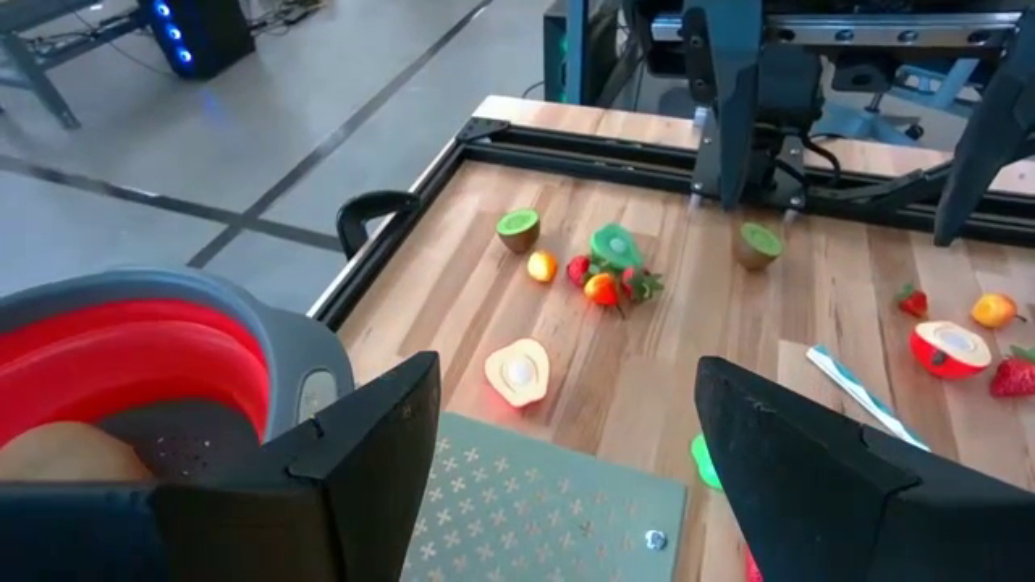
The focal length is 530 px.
Give me the width of the kiwi seen at column 519, row 223, please. Give it in m. Format: JSON
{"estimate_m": 0.045}
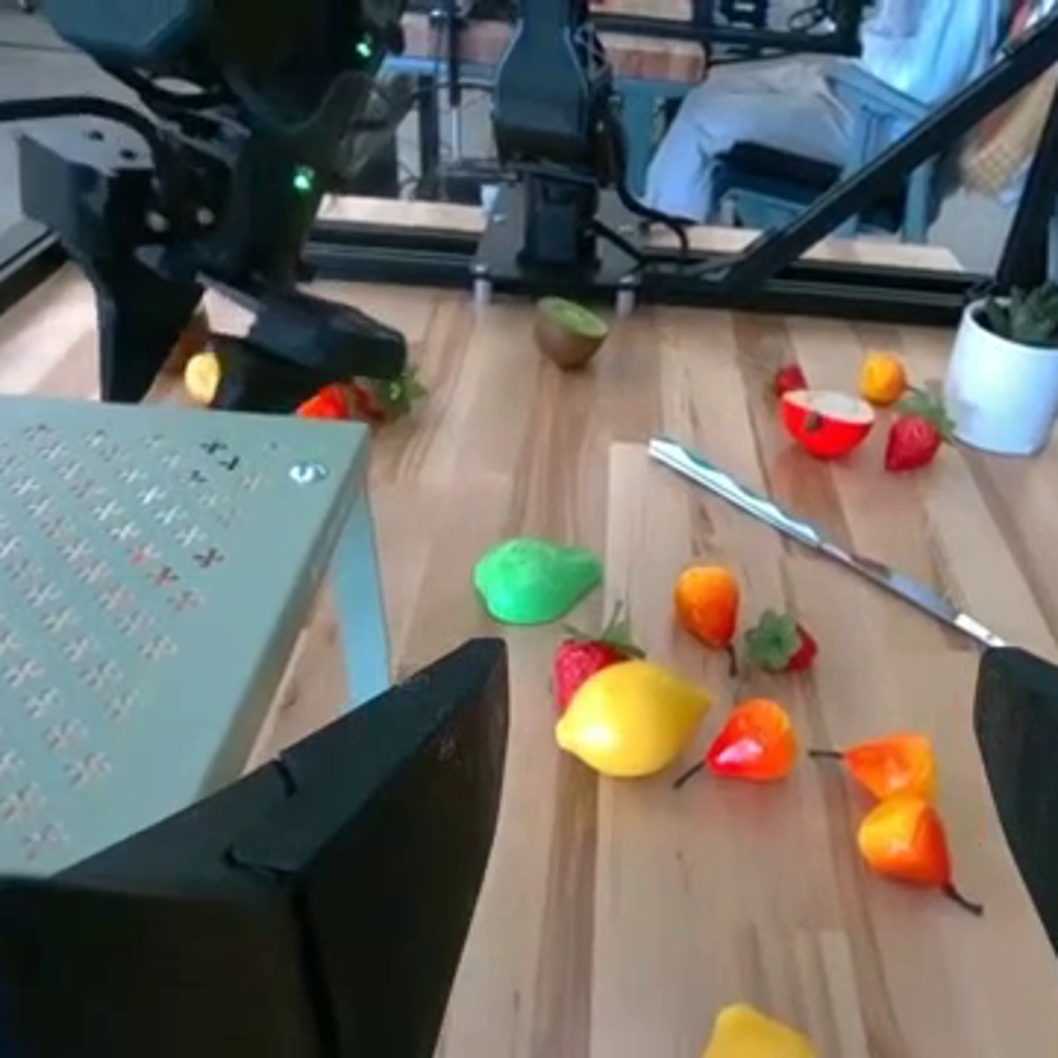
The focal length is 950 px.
Give me the width of the yellow lemon seen at column 639, row 706, please. Give it in m. Format: JSON
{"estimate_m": 0.045}
